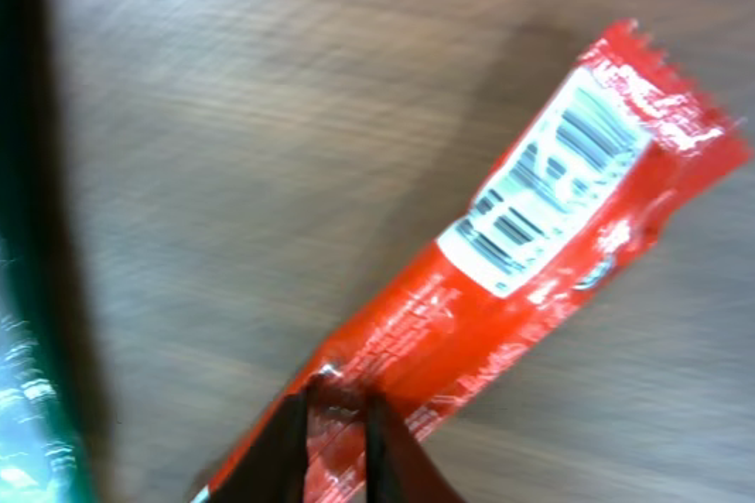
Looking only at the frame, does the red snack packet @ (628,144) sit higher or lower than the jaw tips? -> In the frame, the red snack packet @ (628,144) appears higher than the jaw tips.
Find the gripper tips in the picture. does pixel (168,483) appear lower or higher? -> In the picture, pixel (168,483) appears lower than the gripper tips.
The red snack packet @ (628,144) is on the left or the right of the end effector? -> I'm going with right.
